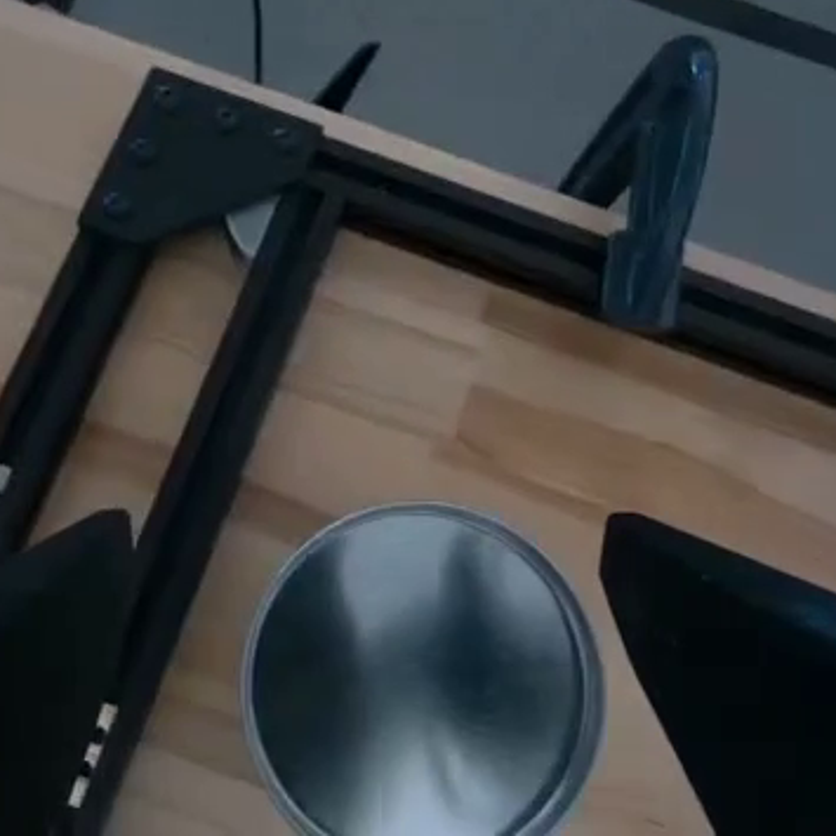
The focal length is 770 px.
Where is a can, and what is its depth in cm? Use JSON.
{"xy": [425, 686], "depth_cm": 13.8}
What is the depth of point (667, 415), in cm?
24.8
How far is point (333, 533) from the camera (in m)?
0.145
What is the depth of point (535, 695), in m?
0.138
